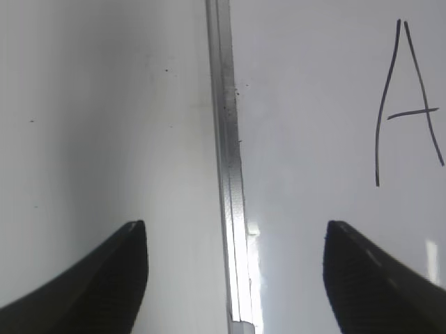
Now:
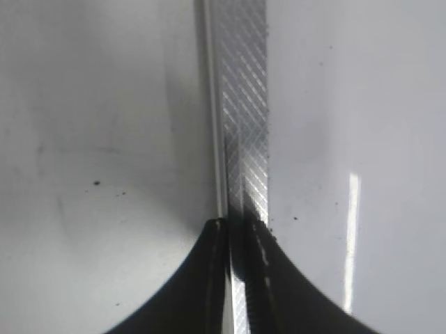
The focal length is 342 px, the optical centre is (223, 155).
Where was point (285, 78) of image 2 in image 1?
[240, 35]
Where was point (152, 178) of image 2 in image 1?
[188, 73]
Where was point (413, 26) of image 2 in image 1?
[294, 15]
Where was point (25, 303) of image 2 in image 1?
[137, 121]
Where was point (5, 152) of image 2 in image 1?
[139, 59]
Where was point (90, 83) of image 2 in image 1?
[169, 36]
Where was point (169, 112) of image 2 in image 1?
[196, 48]
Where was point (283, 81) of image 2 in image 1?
[240, 36]
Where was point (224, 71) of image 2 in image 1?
[215, 30]
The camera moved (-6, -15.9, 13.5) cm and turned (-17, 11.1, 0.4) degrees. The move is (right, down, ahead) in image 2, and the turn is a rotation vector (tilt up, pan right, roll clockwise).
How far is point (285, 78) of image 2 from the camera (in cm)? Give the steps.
In image 1: (240, 35)
Lens distortion: small
With the camera's turn undone = (240, 35) rotated by (17, -11.1, -0.4) degrees = (169, -99)
Disparity in y = -99 - 78 = -177 px
Pixels from centre = -99 - 155 = -254 px
Depth = (focal length * move down - pixels from centre * move ahead) / disparity = (342 * (-15.9) - (-254) * 13.5) / (-177) = (-5437.8 - (-3429)) / (-177) = -2008.8 / (-177) = 11.3 cm
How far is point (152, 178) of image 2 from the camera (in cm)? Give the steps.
In image 1: (188, 73)
Lens distortion: small
With the camera's turn undone = (188, 73) rotated by (17, -11.1, -0.4) degrees = (108, -53)
Disparity in y = -53 - 178 = -231 px
Pixels from centre = -53 - 155 = -208 px
Depth = (focal length * move down - pixels from centre * move ahead) / disparity = (342 * (-15.9) - (-208) * 13.5) / (-231) = (-5437.8 - (-2808)) / (-231) = -2629.8 / (-231) = 11.4 cm
